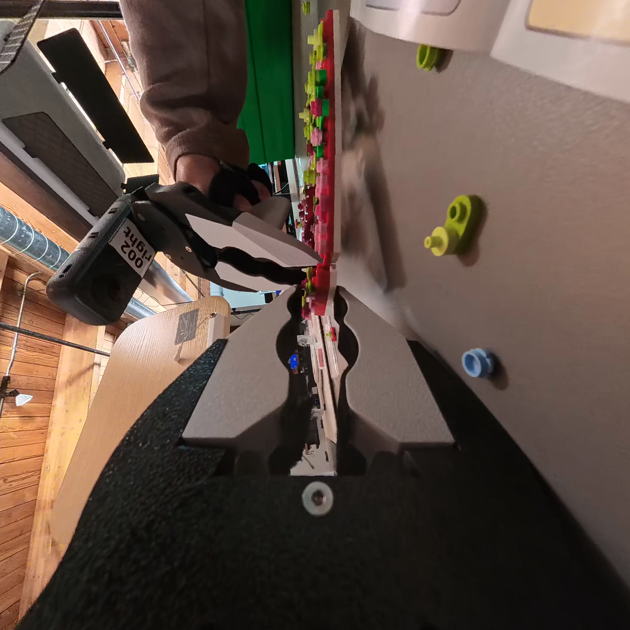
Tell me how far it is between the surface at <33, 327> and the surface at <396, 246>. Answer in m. Approximately 4.003 meters.
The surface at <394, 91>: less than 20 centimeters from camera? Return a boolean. True
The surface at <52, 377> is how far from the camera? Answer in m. It's roughly 2.923 meters from the lens.
